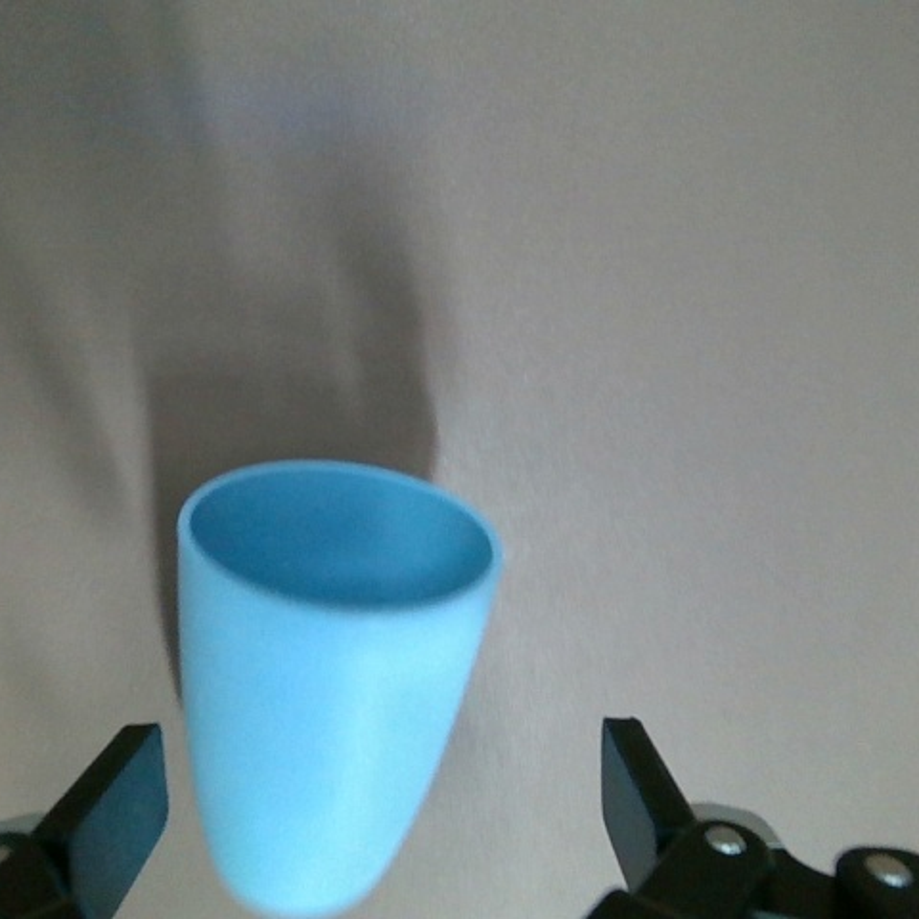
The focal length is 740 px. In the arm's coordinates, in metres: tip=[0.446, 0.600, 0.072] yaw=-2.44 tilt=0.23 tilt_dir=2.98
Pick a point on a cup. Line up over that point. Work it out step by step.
Cup: pixel (337, 582)
Where the gripper would land: (384, 732)
Error right in the image ≈ -0.008 m
Error up in the image ≈ 0.014 m
Image right, in the arm's axes = (cos(yaw), sin(yaw)) = (cos(-2.44), sin(-2.44)) = (-0.764, -0.645)
Image up, in the arm's axes = (-sin(yaw), cos(yaw)) = (0.645, -0.764)
Move = error right · image right + error up · image up = -0.008 · (-0.764, -0.645) + 0.014 · (0.645, -0.764) = (0.015, -0.006) m
Target = tip + move = (0.446, 0.600) + (0.015, -0.006) = (0.461, 0.594) m
Distance to move = √(0.015² + (-0.006)²) = 0.016 m
Lined up before moving (within 0.02 m)? 0.016 < 0.02, so yes
